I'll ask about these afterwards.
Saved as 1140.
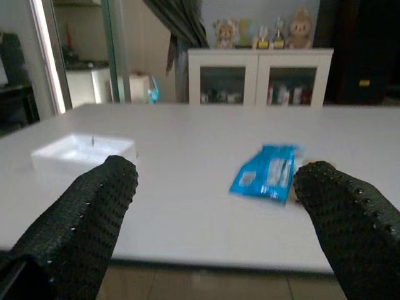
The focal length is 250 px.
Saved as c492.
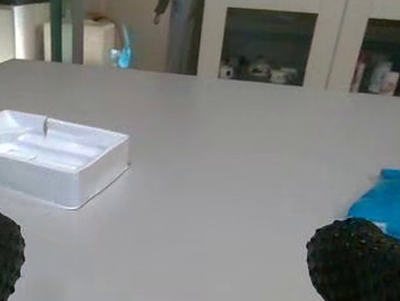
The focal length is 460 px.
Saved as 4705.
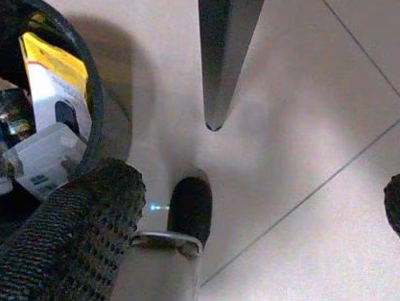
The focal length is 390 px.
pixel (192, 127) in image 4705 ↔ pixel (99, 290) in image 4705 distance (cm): 56.7
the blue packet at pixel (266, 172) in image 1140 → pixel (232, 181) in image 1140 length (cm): 5.3
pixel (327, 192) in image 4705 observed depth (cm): 63.2
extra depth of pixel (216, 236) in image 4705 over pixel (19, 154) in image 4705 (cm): 10.4
